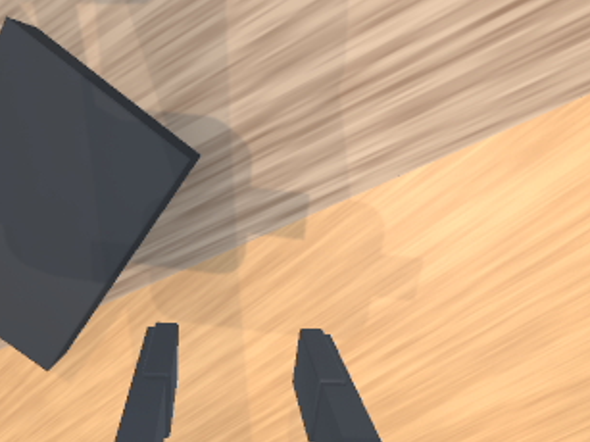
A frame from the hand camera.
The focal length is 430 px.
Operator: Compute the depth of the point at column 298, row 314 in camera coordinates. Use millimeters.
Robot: 217 mm from the camera.
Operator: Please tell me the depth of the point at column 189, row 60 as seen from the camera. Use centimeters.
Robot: I'd estimate 19.1 cm.
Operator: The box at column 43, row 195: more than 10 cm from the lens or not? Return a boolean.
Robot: True
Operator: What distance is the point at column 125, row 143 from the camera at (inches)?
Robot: 6.9 in, roughly.
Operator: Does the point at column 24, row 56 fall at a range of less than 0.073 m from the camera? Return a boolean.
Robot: False
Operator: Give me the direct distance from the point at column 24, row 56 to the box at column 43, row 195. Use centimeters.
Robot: About 5.6 cm apart.
